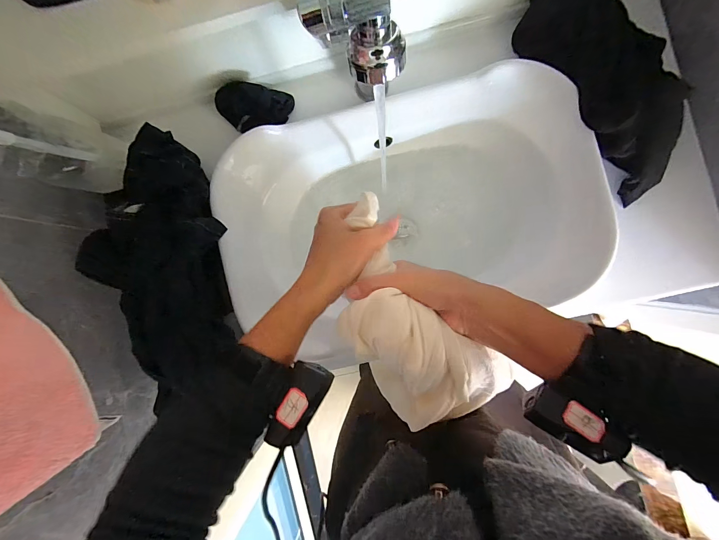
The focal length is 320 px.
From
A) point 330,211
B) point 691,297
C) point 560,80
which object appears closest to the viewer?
point 330,211

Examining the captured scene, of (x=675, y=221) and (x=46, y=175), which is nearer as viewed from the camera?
(x=46, y=175)

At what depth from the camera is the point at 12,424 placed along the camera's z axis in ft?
0.82

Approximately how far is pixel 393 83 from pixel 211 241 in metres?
0.38

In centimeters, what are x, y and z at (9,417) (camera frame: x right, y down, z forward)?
(-27.0, 11.4, 24.8)

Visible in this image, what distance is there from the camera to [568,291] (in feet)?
1.50

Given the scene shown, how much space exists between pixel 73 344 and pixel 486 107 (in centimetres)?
71.2

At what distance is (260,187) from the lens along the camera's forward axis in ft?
1.61

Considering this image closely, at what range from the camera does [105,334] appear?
0.52 m

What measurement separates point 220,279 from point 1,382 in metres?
0.23

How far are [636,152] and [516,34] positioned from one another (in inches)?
9.17

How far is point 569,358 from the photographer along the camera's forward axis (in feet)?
0.86

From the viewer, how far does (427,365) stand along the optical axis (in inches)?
11.27

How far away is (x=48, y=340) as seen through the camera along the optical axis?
287 millimetres

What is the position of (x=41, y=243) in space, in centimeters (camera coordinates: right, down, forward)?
(-42.9, -3.5, 43.3)

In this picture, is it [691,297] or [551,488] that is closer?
[551,488]

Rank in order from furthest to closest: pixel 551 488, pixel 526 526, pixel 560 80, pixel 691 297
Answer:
pixel 691 297, pixel 560 80, pixel 551 488, pixel 526 526

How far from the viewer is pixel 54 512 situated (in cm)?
37.3

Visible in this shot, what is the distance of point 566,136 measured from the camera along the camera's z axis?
435 millimetres

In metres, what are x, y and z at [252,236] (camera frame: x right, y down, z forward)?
(-0.164, -0.051, 0.491)

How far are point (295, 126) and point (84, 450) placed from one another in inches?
17.70

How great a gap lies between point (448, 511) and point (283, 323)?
0.18 metres

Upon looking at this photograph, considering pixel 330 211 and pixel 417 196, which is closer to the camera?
pixel 330 211
